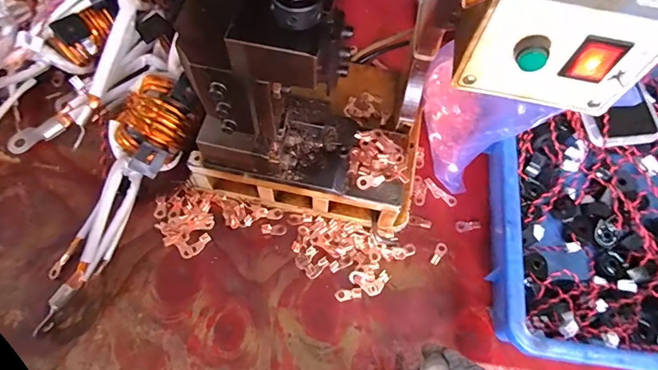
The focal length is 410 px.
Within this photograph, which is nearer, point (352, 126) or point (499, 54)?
point (499, 54)

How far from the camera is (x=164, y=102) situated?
1.299ft

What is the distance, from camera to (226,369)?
362mm

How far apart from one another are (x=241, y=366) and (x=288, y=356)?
0.141 feet

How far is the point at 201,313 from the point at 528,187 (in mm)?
366

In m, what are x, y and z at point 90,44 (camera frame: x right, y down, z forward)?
(-0.264, -0.156, 0.450)

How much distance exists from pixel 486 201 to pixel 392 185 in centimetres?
13.0

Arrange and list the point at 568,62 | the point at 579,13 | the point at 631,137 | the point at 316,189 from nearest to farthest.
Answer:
the point at 579,13, the point at 568,62, the point at 316,189, the point at 631,137

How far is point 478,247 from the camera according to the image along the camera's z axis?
1.394 feet

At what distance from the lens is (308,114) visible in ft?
1.209

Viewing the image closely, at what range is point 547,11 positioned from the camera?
0.210 meters

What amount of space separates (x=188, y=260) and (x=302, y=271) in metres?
0.115

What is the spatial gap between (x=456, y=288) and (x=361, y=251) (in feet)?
0.331

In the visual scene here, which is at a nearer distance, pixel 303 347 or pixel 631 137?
pixel 303 347

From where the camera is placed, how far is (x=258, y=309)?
0.386 meters

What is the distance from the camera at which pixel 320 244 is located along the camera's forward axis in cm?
41.5

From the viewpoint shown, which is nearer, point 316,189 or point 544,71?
point 544,71

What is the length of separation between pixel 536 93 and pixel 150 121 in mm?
331

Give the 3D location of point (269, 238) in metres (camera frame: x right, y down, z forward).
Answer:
(-0.061, 0.055, 0.419)

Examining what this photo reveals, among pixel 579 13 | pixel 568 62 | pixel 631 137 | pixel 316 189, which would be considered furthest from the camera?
pixel 631 137

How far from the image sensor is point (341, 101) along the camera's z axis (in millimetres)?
485

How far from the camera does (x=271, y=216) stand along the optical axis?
42.9 centimetres

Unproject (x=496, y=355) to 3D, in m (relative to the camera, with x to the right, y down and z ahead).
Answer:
(0.155, 0.158, 0.375)
